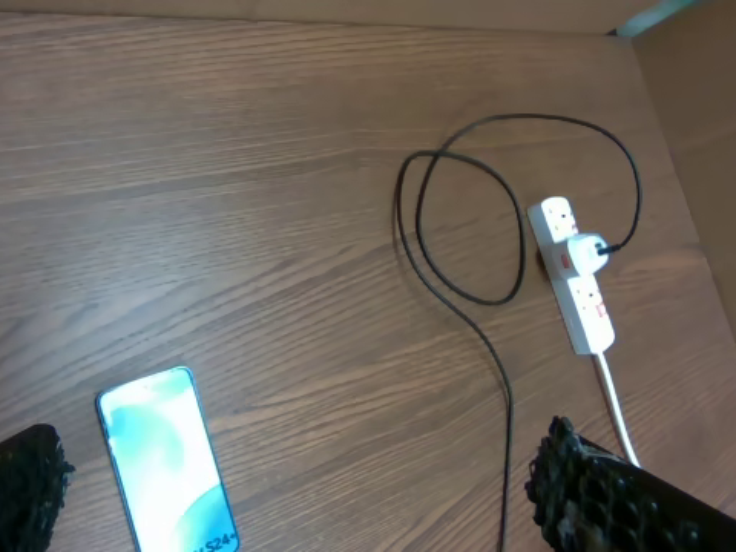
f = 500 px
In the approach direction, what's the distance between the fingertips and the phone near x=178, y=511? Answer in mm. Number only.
199
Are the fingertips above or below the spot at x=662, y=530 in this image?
Above.
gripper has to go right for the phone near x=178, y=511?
Nope.
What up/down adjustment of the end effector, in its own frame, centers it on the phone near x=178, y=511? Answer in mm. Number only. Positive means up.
-266
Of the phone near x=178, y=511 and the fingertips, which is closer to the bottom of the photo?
The phone near x=178, y=511.
